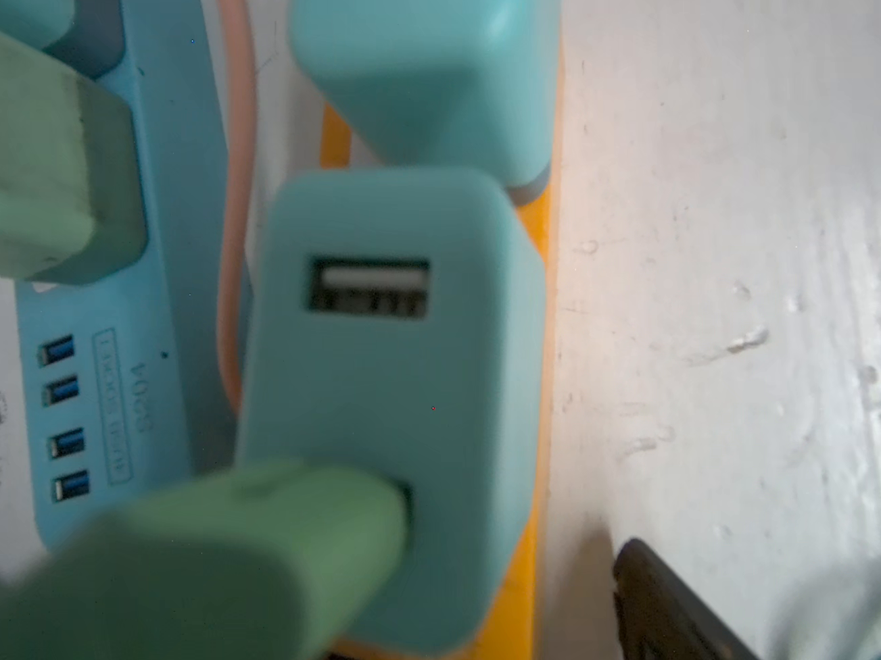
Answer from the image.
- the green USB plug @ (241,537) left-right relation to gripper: left
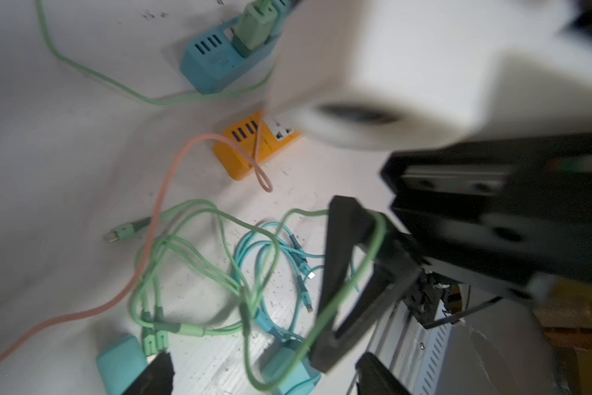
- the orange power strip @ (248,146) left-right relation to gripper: left
